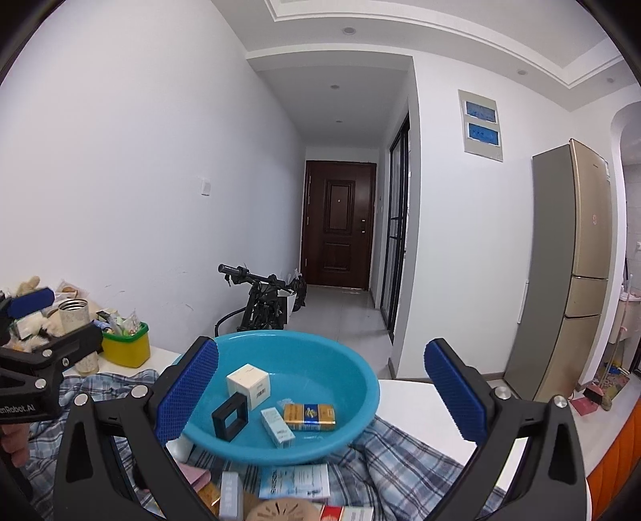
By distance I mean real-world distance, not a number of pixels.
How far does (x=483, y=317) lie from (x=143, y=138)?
7.108 feet

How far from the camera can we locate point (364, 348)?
2.189 meters

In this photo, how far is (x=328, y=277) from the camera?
4.224 meters

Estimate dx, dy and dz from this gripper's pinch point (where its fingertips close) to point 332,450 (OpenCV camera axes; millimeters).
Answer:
(14, 168, 92)

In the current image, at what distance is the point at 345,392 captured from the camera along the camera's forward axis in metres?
0.398

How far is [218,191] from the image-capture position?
141.8cm

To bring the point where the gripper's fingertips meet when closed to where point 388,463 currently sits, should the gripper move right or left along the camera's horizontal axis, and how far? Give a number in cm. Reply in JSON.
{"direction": "right", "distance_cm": 9.4}

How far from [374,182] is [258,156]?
241.3cm

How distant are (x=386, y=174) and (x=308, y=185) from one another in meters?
1.454

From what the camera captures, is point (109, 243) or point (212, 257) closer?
point (109, 243)

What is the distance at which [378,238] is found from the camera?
359.7 centimetres

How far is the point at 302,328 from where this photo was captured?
256.3 centimetres

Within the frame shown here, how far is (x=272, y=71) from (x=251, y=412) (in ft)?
7.524

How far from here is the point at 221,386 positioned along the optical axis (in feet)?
1.384

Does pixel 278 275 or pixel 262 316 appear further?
pixel 278 275

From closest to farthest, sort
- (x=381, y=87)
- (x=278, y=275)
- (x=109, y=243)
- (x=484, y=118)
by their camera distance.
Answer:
(x=109, y=243), (x=484, y=118), (x=381, y=87), (x=278, y=275)

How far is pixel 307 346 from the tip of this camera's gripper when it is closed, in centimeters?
38.8

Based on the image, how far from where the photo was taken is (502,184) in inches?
48.88

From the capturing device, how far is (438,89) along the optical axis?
119.6 cm

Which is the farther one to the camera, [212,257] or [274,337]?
[212,257]

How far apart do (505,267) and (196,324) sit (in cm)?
201.9

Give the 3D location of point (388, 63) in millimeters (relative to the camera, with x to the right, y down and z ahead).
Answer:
(523, -1550, 1336)

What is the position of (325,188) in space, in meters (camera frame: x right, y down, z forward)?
(0.108, -1.332, 3.978)

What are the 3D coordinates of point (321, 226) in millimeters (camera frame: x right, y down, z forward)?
(41, -697, 4096)

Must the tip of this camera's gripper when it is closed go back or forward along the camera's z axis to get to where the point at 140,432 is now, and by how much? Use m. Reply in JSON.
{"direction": "back", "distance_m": 0.085}

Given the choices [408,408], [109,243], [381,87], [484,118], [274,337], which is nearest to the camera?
[408,408]

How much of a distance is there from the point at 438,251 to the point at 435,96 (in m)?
1.058
